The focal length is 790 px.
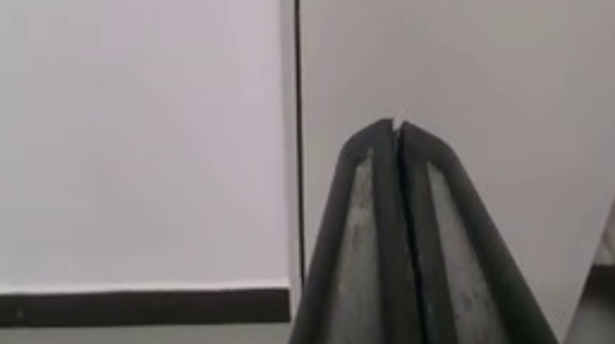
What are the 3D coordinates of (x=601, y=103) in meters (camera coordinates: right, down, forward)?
(0.232, -0.054, 0.607)

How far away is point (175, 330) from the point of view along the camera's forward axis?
125.5cm

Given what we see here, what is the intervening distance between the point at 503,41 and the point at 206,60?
0.46 metres

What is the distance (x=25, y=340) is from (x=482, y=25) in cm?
96.5

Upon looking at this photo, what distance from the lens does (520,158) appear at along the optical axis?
64.3cm

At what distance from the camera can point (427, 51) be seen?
0.56 meters

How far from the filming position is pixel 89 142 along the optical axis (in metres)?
1.02

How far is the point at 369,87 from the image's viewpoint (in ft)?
1.91

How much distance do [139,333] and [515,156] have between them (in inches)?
31.44

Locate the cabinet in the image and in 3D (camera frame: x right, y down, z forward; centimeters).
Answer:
(501, 77), at (14.6, -7.1, 58.5)

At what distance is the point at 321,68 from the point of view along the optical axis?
1.864ft

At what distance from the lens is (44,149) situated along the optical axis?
3.358ft

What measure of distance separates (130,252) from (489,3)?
0.77 m

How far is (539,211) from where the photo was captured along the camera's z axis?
2.256ft

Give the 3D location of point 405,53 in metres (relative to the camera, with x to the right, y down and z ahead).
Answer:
(0.072, -0.085, 0.565)
